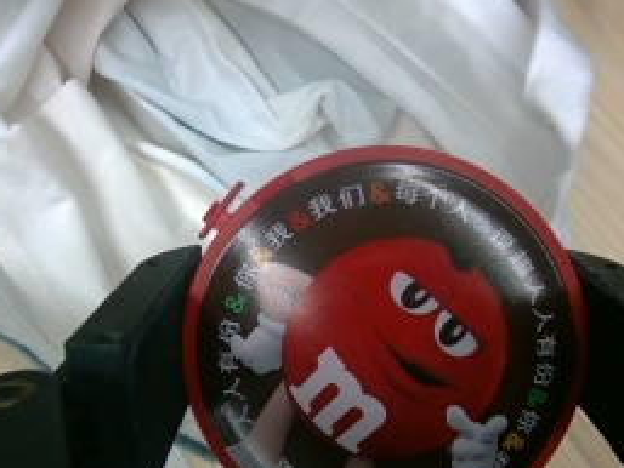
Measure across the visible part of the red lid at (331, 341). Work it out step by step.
Real span ≈ 5.4 cm
Edges: (185, 341), (583, 341)
Apparent span = 583 - 185 = 398 px
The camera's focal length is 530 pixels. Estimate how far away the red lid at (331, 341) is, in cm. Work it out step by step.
Distance = focal length × real span / apparent span = 530 × 5.4 / 398 = 7.2 cm
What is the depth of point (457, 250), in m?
0.068
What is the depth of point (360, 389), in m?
0.069
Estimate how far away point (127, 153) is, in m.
0.268
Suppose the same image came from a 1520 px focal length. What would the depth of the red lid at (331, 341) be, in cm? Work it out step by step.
Distance = focal length × real span / apparent span = 1520 × 5.4 / 398 = 20.6 cm
